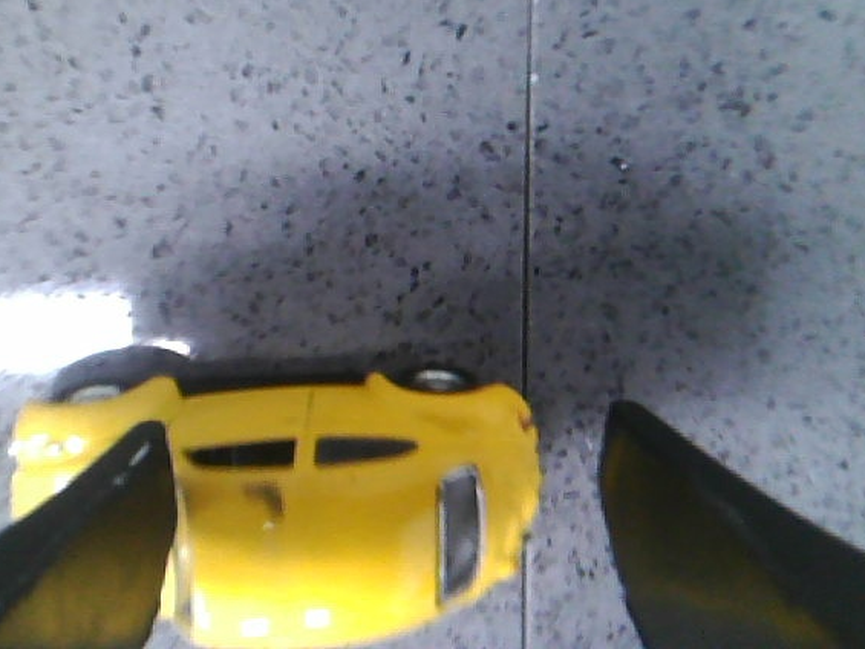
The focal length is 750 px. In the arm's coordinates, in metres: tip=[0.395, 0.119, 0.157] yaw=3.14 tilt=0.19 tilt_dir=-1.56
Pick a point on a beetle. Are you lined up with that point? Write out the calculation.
Beetle: at (342, 519)
Going straight down, the gripper lands at: (399, 436)
Error right in the image ≈ -0.009 m
Error up in the image ≈ -0.008 m
Image right, in the arm's axes = (cos(yaw), sin(yaw)) = (cos(3.14), sin(3.14)) = (-1.000, 0.002)
Image up, in the arm's axes = (-sin(yaw), cos(yaw)) = (-0.002, -1.000)
Move = error right × image right + error up × image up = -0.009 × (-1.000, 0.002) + (-0.008) × (-0.002, -1.000) = (0.009, 0.008) m
Target = tip + move = (0.395, 0.119) + (0.009, 0.008) = (0.404, 0.127) m
Length of the move = √(0.009² + 0.008²) = 0.012 m
Lined up (within 0.02 m)? 0.012 < 0.02, so yes
